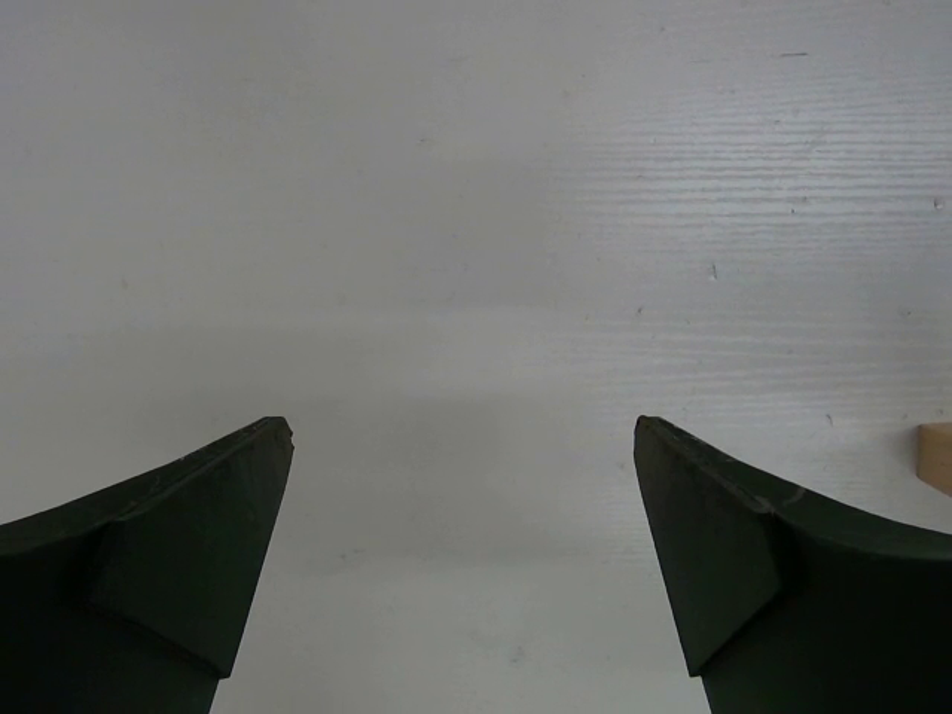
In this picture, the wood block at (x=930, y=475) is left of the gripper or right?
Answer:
Right
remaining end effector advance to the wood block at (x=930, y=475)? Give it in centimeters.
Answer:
3.1 centimeters
